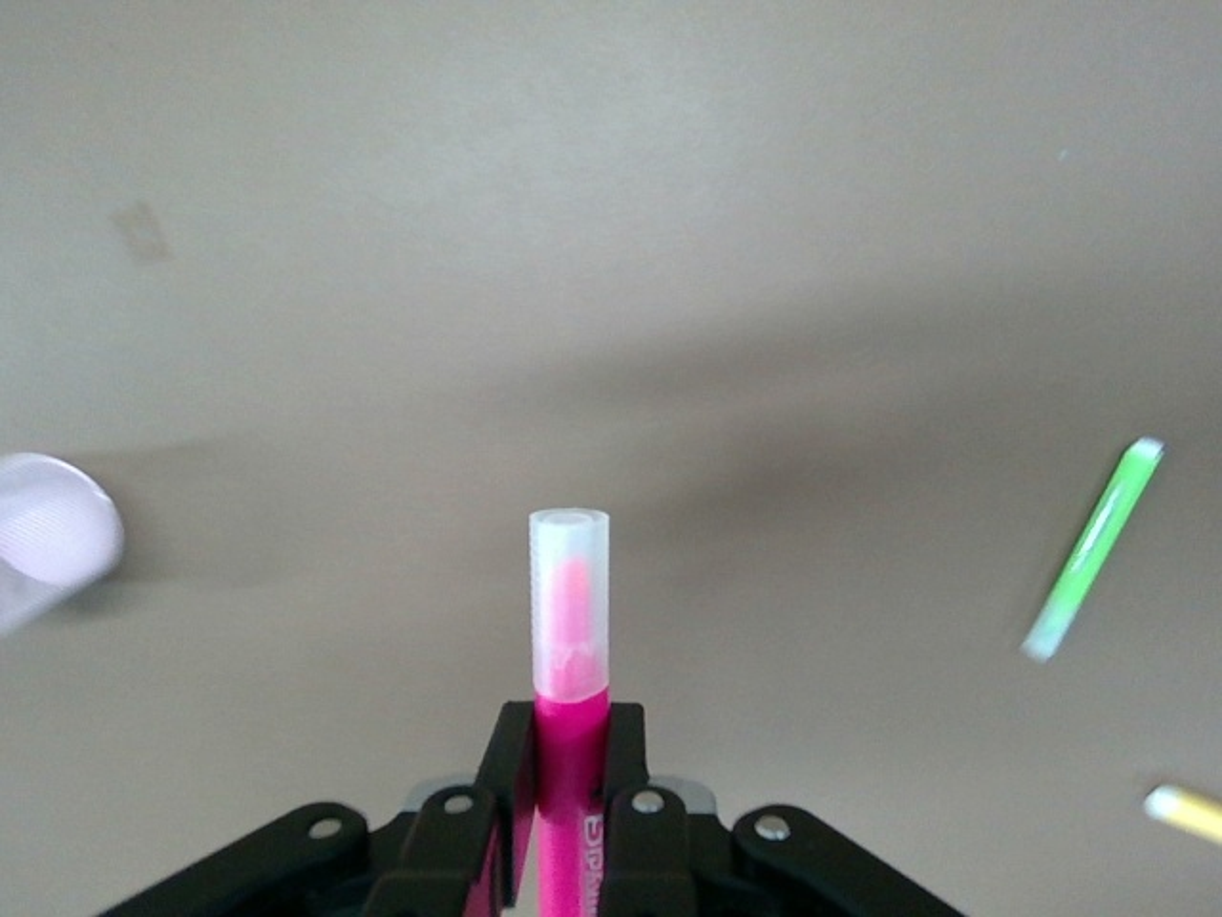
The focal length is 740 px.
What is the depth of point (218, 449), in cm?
41.5
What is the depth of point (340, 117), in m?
0.36
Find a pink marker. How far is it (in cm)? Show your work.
Location: (569, 553)
Edge pixels: (535, 712), (608, 712)
Apparent size = 608 - 535 = 73 px
True size ~ 1.5 cm
Depth = focal length * true size / apparent size = 740 * 1.5 / 73 = 15.2 cm
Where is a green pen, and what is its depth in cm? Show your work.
Location: (1135, 469)
Edge pixels: (1032, 658), (1152, 438)
Apparent size = sqrt((1152 - 1032)**2 + (658 - 438)**2) = 251 px
True size ~ 13.8 cm
Depth = focal length * true size / apparent size = 740 * 13.8 / 251 = 40.7 cm
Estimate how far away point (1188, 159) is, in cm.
34.6
